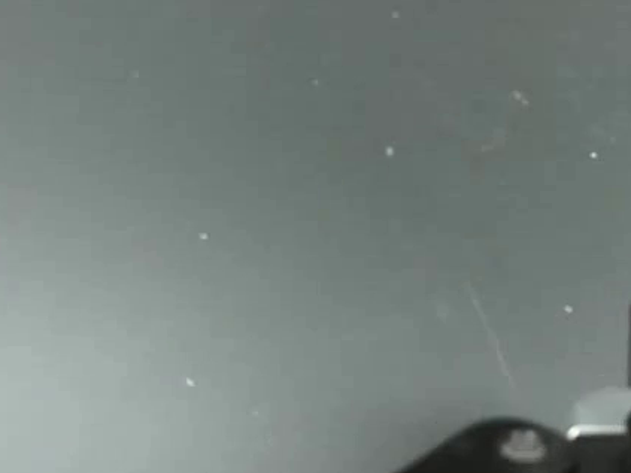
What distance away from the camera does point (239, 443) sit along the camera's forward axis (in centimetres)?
24.2

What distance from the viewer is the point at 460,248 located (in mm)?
252

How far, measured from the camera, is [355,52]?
0.269 m

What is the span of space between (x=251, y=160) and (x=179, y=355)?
0.048 m

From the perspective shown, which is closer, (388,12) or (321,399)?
(321,399)

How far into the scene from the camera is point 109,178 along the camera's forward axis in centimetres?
26.3

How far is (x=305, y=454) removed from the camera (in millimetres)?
240

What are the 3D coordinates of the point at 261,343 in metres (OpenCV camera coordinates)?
(-0.011, 0.024, 0.248)

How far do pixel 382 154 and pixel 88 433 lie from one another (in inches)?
3.52

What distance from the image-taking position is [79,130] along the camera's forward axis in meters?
0.267

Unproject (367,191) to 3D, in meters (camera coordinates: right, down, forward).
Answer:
(0.012, -0.010, 0.258)

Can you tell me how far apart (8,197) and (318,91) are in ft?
0.241

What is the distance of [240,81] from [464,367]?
8.7 centimetres

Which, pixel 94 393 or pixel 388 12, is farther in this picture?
pixel 388 12

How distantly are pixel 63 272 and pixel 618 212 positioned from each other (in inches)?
4.99

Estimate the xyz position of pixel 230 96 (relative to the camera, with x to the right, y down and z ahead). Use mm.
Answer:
(-19, -33, 268)

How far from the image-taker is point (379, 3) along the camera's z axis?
27.3 centimetres

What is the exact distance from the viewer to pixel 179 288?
254 mm

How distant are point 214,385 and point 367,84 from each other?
0.262ft

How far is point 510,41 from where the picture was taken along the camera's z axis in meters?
0.267
